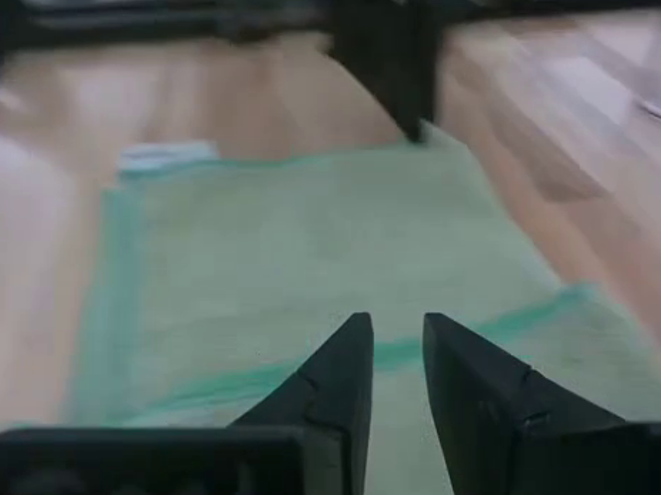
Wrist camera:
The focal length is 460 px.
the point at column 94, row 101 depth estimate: 35.6 cm
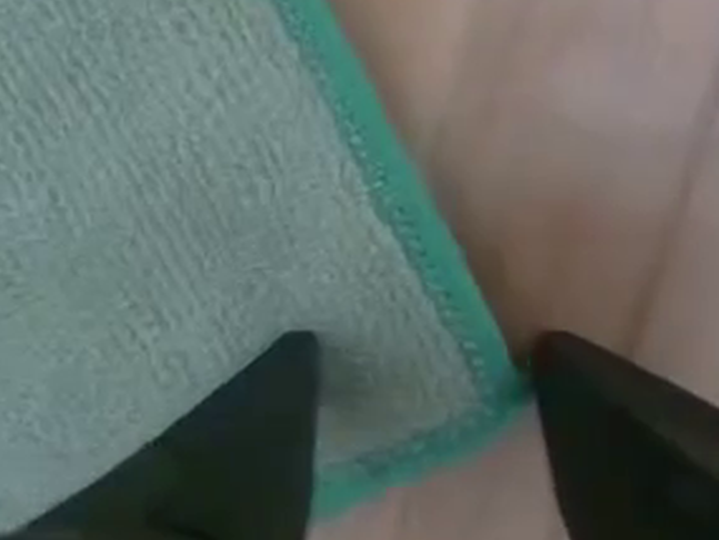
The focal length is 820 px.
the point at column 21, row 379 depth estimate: 11.1 cm
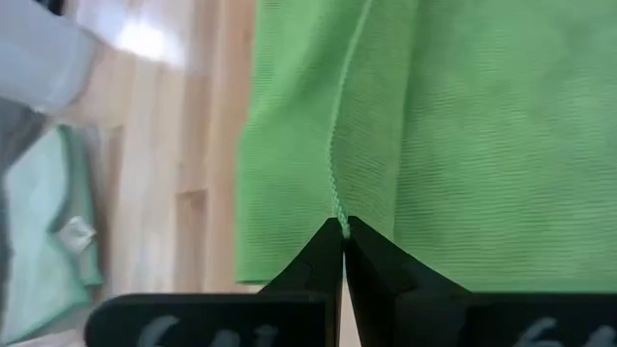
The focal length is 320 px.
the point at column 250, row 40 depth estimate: 25.3 cm
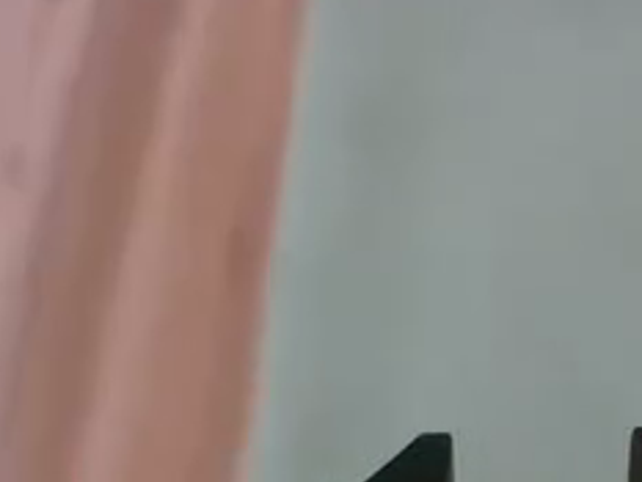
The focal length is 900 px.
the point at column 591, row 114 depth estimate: 26.3 cm
